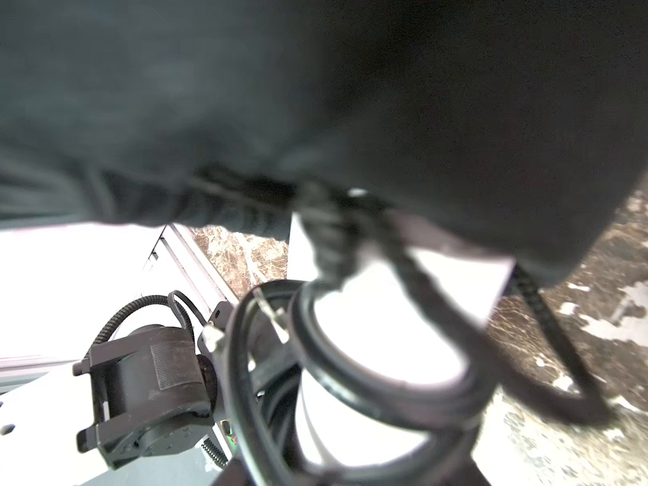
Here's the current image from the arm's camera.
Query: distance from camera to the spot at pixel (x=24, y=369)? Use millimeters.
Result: I'd say 457mm.
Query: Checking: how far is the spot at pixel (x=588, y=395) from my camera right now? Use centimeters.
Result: It's about 16.4cm away.
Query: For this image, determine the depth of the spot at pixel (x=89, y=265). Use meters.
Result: 0.466m, roughly.
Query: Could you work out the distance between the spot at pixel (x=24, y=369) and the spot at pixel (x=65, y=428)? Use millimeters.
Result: The distance is about 405mm.
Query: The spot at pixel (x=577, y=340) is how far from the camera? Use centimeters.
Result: About 17.5cm.
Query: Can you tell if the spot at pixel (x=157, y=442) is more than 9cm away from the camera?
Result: yes
